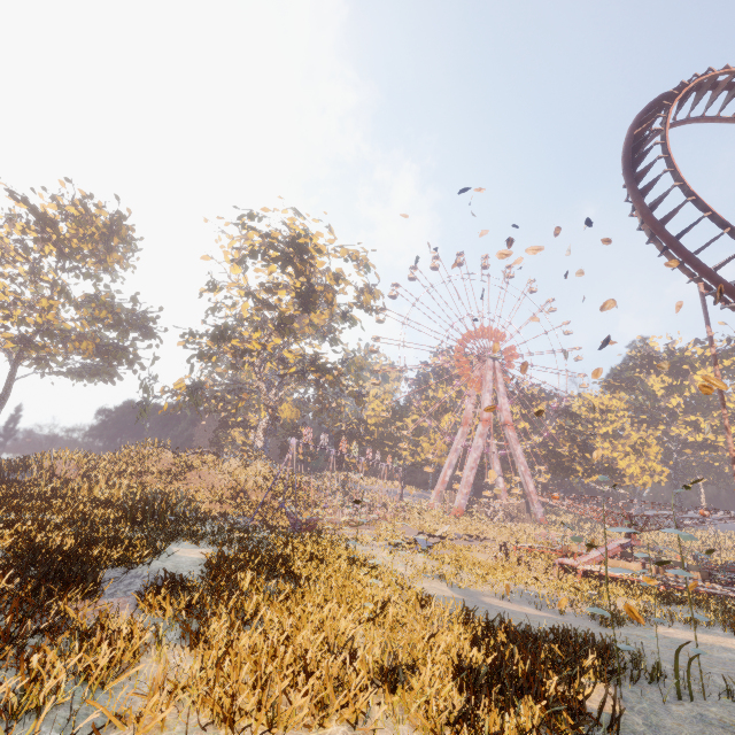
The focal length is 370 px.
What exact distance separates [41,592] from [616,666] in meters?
9.97

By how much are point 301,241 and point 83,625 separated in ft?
87.1

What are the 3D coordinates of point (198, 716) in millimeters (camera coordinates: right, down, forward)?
(-1728, 3555, 3748)

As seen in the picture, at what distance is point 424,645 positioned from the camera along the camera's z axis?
228 inches

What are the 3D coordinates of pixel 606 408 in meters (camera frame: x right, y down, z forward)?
(32.42, 5.52, 49.75)

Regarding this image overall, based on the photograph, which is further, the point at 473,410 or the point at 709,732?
the point at 473,410

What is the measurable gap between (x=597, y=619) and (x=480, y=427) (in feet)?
160

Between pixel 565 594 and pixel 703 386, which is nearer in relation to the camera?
pixel 703 386

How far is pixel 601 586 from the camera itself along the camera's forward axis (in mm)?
15914

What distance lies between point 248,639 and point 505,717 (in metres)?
3.38

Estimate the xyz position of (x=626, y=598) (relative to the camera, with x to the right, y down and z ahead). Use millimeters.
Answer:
(9623, 8599, 13656)

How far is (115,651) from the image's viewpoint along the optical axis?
187 inches

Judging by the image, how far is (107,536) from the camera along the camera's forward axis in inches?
418

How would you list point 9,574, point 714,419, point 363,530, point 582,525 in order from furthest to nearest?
point 582,525, point 714,419, point 363,530, point 9,574

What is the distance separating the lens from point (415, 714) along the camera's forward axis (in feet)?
13.4

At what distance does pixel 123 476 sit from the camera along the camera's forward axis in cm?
3070

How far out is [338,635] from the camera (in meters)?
6.04

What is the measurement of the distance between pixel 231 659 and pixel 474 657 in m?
3.52

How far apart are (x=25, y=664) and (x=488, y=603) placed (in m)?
10.7

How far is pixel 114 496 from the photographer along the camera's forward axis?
21.2 metres

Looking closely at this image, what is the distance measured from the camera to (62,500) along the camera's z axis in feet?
57.3

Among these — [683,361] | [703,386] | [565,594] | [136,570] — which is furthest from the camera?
[683,361]

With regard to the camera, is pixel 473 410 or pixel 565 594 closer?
pixel 565 594
